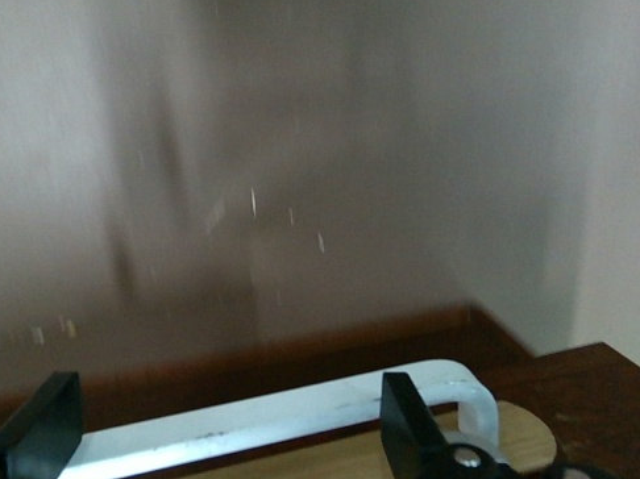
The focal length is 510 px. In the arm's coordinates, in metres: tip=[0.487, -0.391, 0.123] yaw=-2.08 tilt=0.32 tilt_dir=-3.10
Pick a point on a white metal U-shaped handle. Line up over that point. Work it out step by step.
White metal U-shaped handle: at (274, 419)
Going straight down, the gripper lands at: (232, 393)
Offset right in the picture ≈ 0.011 m
Offset up in the picture ≈ 0.001 m
Picture right, in the arm's axes = (cos(yaw), sin(yaw)) = (cos(-2.08), sin(-2.08)) = (-0.487, -0.873)
Picture up, in the arm's axes = (-sin(yaw), cos(yaw)) = (0.873, -0.487)
Move = offset right × picture right + offset up × picture up = 0.011 × (-0.487, -0.873) + 0.001 × (0.873, -0.487) = (-0.004, -0.010) m
Target = tip + move = (0.487, -0.391) + (-0.004, -0.010) = (0.483, -0.401) m
Length of the move = √((-0.004)² + (-0.010)²) = 0.011 m
Lined up already (within 0.02 m)? 0.011 < 0.02, so yes
